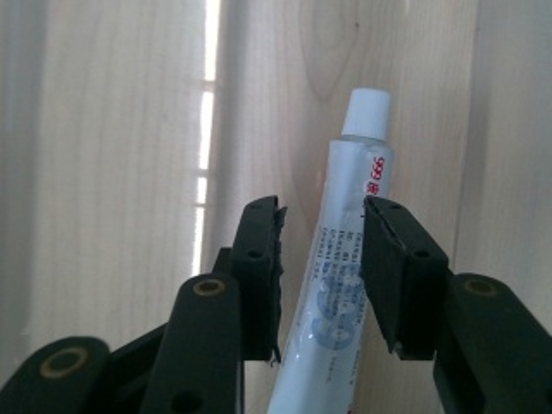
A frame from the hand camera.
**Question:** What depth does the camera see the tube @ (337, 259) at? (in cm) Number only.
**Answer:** 9.7

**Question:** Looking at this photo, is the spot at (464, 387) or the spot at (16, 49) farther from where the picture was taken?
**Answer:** spot at (16, 49)

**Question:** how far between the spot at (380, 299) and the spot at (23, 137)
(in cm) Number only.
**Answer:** 13.8

